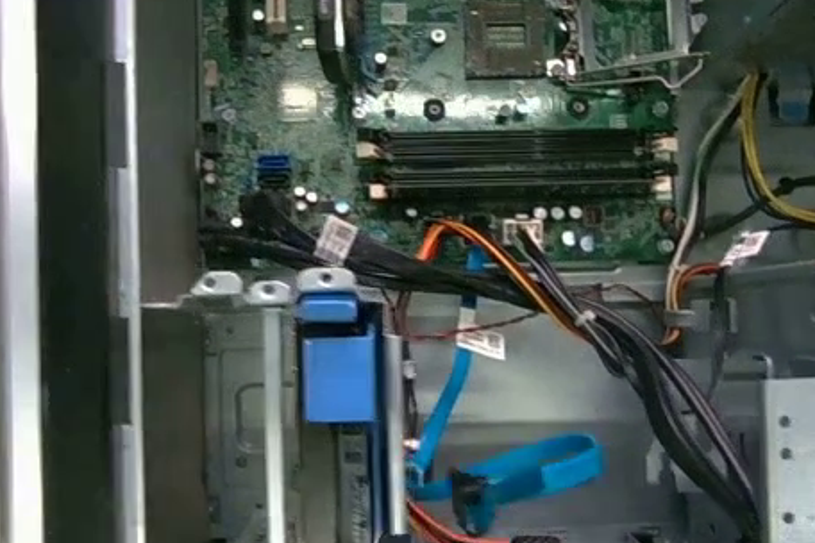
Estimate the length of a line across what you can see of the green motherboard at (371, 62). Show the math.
Real span ≈ 23.9 cm
Edge pixels: (201, 62), (674, 62)
Span in pixels = 674 − 201 = 473 px
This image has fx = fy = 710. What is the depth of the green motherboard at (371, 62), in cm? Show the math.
Distance from the camera = focal length × real span / span in pixels = 710 × 23.9 / 473 = 35.9 cm
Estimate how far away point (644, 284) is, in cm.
37.3
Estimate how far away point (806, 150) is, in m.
0.380
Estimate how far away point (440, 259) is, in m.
0.350
